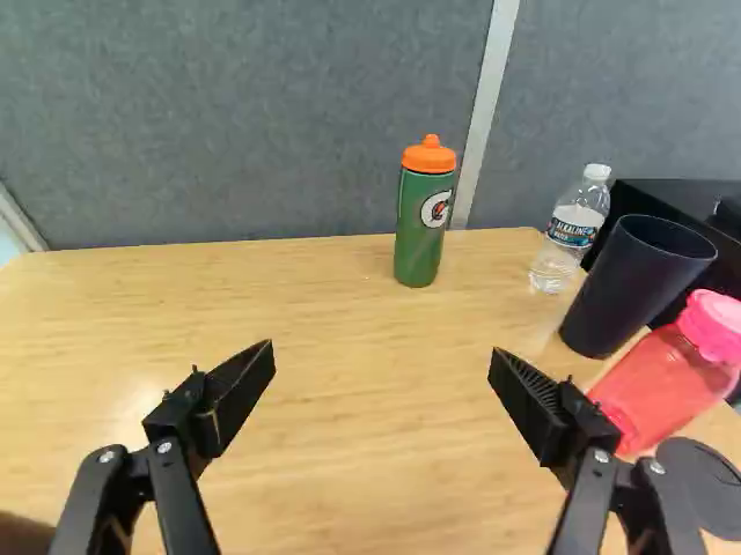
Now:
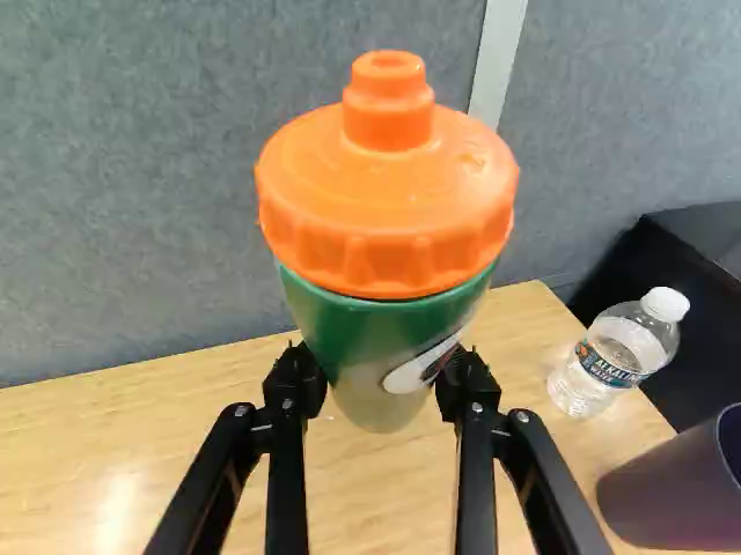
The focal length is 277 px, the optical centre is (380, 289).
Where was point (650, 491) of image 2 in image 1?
[587, 289]
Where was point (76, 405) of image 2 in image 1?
[183, 257]
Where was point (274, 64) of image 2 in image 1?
[368, 29]
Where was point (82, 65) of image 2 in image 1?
[266, 15]
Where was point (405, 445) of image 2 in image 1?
[420, 294]
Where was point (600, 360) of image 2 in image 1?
[559, 223]
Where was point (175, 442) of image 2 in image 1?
[257, 279]
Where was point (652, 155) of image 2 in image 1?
[618, 128]
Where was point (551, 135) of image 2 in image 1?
[538, 101]
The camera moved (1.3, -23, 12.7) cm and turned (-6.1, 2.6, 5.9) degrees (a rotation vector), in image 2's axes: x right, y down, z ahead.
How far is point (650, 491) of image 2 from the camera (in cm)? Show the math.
In image 1: (587, 289)
Lens distortion: too large to triangulate
Estimated depth ≈ 22.1 cm
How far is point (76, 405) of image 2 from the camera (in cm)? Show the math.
In image 1: (183, 257)
Lens distortion: too large to triangulate
Estimated depth ≈ 36.3 cm
